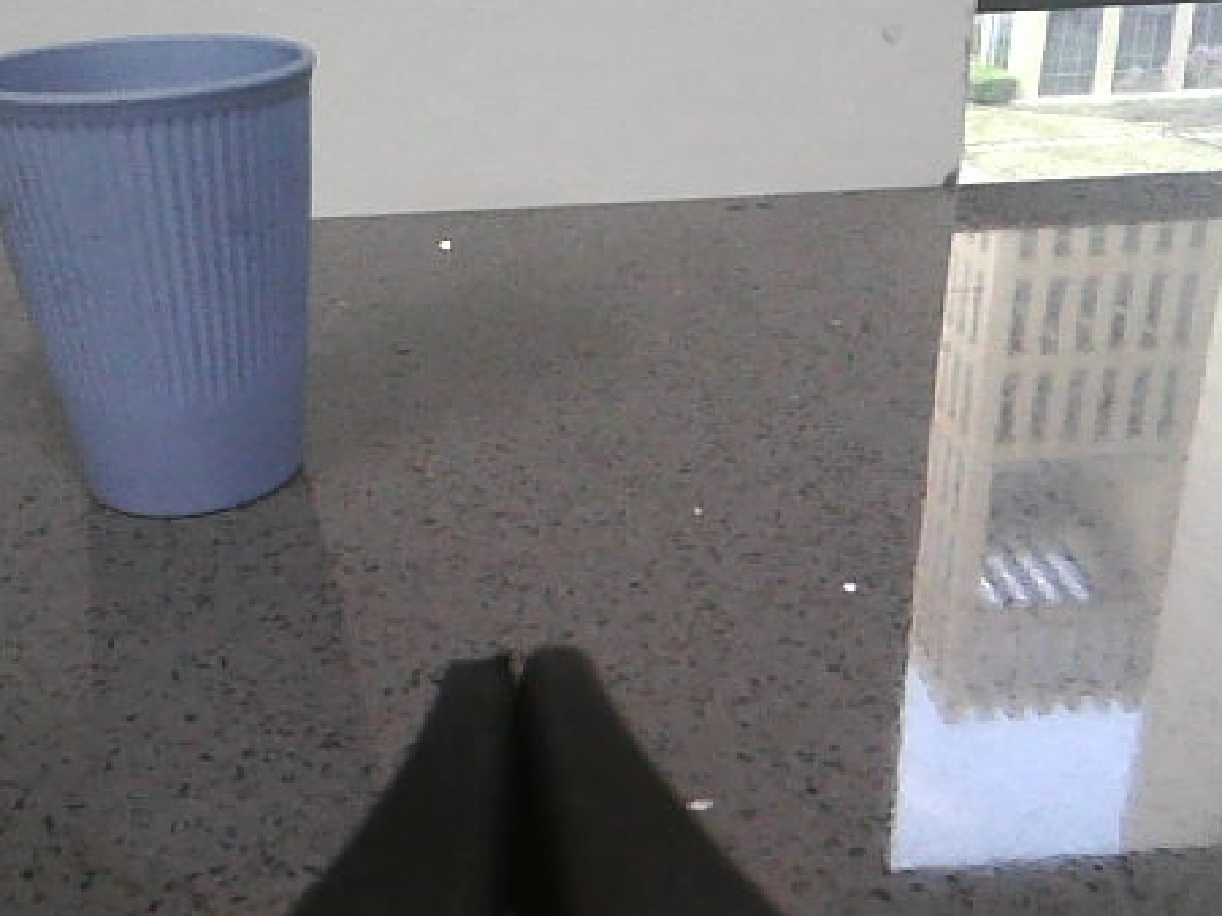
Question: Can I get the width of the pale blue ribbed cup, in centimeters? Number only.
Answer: 7

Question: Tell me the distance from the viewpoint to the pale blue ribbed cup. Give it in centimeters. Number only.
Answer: 29

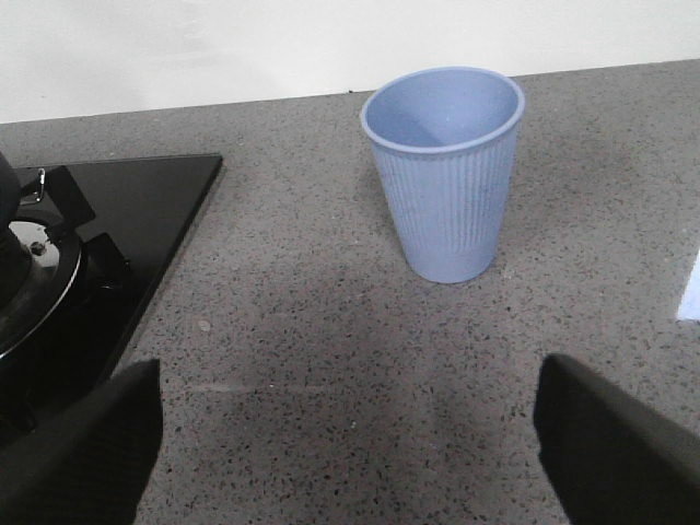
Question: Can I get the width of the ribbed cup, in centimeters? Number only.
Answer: 7

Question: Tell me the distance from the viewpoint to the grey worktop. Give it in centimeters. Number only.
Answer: 30

